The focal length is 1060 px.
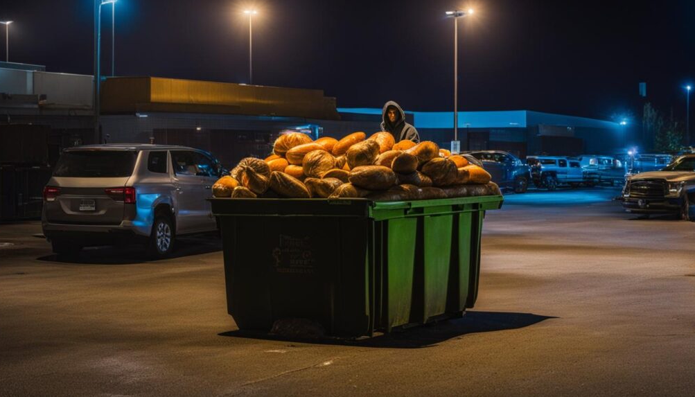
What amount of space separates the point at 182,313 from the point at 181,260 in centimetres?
582

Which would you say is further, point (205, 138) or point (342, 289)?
point (205, 138)

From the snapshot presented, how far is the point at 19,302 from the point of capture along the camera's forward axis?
39.5ft

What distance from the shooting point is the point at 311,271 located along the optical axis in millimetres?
9258

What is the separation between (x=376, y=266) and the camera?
9.13 meters

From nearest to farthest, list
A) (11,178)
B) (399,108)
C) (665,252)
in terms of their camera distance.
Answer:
1. (399,108)
2. (665,252)
3. (11,178)

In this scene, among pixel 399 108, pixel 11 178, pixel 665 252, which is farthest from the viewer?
pixel 11 178

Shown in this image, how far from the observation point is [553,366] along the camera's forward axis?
8.19 meters

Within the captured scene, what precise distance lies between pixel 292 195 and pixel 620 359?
10.2 feet

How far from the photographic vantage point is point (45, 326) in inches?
407

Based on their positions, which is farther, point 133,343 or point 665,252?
point 665,252

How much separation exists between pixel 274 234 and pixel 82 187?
8019 millimetres

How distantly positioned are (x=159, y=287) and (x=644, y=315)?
6.03 meters

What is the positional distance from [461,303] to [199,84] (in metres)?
36.7

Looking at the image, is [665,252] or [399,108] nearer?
[399,108]

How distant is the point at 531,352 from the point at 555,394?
158 centimetres

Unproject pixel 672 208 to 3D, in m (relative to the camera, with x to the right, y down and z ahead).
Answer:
(8.33, 0.25, 27.19)

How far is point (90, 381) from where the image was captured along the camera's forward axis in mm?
7751

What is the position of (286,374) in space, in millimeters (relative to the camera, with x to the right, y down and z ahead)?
(-457, 1319, 7942)

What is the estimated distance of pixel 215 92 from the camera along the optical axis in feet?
152

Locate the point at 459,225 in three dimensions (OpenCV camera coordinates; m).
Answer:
(1.09, 0.26, 10.33)

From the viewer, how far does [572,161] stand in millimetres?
51710

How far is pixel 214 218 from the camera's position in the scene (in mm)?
18933
